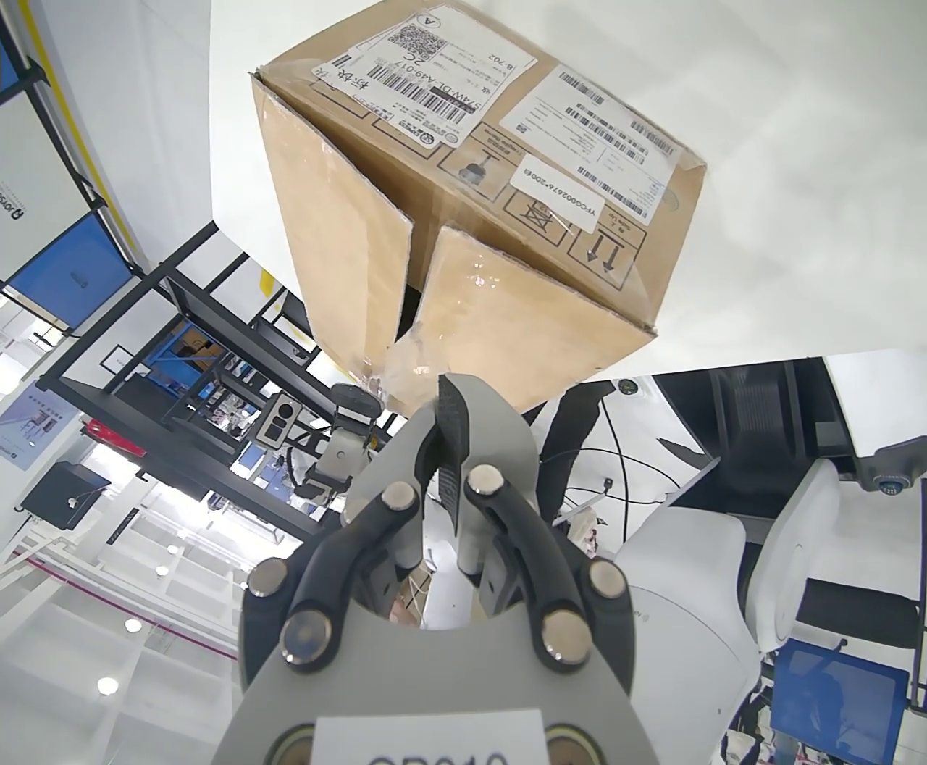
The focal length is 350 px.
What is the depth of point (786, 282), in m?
0.256
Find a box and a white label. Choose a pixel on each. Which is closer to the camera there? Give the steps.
Box: pixel (439, 155), depth ≈ 16.2 cm
White label: pixel (587, 131), depth ≈ 19.5 cm
Depths: 16.2 < 19.5
Closer: box
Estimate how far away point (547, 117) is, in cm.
18.9
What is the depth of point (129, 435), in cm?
72.1
